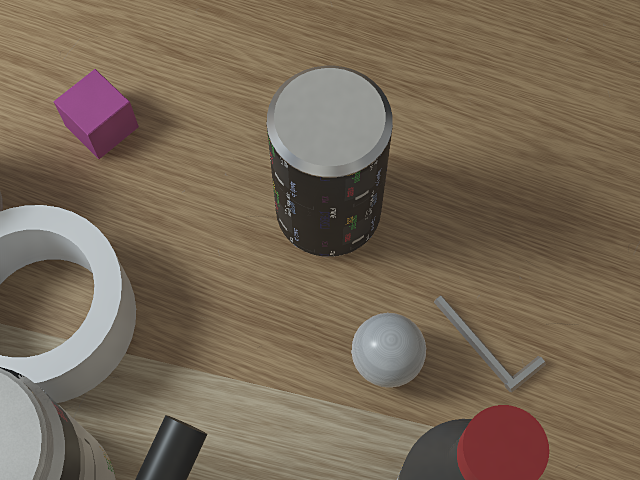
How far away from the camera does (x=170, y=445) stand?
18.08 inches

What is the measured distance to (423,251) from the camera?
62.8 centimetres

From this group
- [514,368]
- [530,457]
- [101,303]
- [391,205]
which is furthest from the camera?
[391,205]

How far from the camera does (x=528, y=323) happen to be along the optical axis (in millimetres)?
611

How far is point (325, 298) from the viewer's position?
617mm

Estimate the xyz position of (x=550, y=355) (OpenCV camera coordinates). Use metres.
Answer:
(0.137, 0.069, 0.603)

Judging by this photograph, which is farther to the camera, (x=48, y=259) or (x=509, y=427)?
(x=48, y=259)

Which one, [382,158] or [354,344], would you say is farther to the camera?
[354,344]

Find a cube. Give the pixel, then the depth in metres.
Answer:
(96,113), 0.627 metres

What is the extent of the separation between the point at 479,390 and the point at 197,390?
0.543ft

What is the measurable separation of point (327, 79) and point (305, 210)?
7.5 cm

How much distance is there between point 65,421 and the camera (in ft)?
1.550

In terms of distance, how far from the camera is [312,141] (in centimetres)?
52.0

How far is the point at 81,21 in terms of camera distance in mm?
692

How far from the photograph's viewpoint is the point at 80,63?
0.680 meters

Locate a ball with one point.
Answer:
[388, 350]

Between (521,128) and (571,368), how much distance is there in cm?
16.2

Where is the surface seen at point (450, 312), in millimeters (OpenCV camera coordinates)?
(78, 43, 607)

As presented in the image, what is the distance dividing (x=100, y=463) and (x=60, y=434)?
0.084 meters
